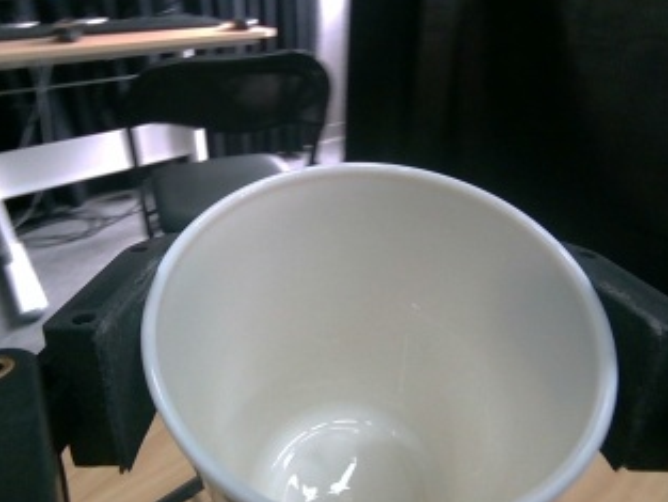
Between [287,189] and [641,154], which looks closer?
[287,189]

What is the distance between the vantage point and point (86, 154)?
5.145ft

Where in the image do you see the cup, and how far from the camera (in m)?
[380, 347], 0.112 m

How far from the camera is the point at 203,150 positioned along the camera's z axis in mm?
1808

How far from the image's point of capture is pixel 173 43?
4.303ft

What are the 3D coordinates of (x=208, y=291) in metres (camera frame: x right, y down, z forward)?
(-0.023, 0.007, 0.084)

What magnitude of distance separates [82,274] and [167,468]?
55.93 inches

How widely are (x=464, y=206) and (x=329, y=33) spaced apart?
89.16 inches

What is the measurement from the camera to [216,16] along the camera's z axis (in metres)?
1.786

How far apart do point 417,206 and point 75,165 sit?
1.754 meters

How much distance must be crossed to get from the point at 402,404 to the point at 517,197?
4.315 ft

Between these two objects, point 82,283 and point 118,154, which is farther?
point 118,154

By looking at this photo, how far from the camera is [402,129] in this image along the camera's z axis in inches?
55.69

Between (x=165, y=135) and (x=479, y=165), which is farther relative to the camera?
(x=165, y=135)

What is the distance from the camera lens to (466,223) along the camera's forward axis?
3.52 inches

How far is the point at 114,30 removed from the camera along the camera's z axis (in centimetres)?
135.0

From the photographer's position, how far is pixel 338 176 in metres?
0.090

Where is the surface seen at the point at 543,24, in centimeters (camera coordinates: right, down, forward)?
(49.8, -54.1, 112.3)
